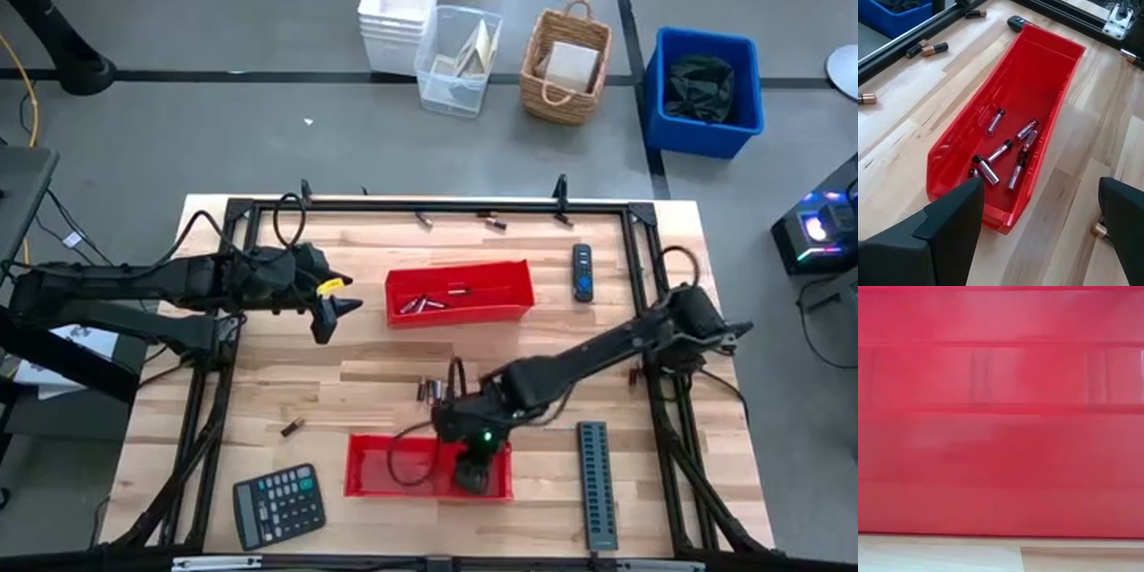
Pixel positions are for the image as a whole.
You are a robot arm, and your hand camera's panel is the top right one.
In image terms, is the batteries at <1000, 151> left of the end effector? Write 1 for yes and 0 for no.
1
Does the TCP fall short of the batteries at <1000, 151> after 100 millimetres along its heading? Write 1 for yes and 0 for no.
1
